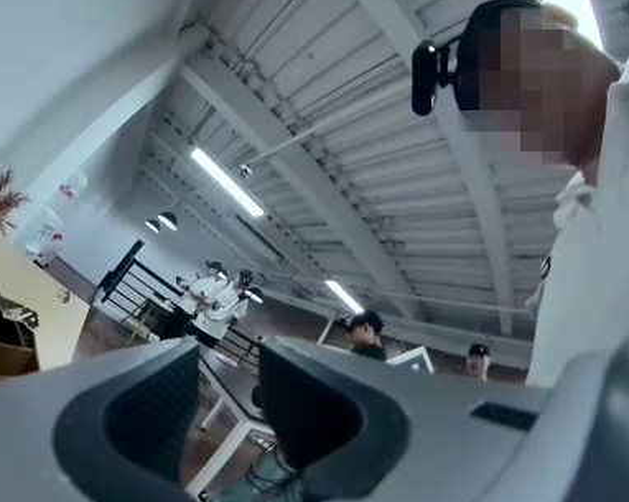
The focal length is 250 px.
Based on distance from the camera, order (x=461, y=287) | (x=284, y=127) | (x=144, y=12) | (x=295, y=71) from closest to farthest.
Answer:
(x=144, y=12) → (x=295, y=71) → (x=284, y=127) → (x=461, y=287)

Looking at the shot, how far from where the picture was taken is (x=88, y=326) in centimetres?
199.5

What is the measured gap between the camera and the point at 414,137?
199.6cm

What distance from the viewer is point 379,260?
3.584m

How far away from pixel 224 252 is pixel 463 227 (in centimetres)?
399.3

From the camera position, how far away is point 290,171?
8.035ft

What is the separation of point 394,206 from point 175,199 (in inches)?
145.74

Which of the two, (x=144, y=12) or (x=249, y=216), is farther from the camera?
(x=249, y=216)

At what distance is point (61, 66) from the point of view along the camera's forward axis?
641 millimetres

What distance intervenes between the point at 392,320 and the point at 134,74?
5.095m

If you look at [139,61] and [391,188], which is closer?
[139,61]

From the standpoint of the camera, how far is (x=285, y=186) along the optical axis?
3.423 m

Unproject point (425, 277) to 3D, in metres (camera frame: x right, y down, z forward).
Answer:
(1.664, 0.406, 3.847)

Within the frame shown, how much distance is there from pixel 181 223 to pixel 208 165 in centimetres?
216.6

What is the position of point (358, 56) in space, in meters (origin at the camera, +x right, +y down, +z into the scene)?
(0.405, -1.368, 1.547)

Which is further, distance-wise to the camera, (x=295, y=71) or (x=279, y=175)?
(x=279, y=175)

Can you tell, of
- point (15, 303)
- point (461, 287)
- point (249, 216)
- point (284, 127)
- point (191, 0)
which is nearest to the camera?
point (15, 303)

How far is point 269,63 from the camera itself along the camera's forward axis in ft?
5.902

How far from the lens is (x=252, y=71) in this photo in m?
1.888

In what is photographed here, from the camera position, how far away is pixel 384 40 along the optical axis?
138.4 centimetres

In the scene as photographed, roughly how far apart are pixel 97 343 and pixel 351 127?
130.57 inches

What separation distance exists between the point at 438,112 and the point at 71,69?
2.240m

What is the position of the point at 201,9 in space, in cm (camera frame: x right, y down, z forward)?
(-78.1, -202.0, 134.7)
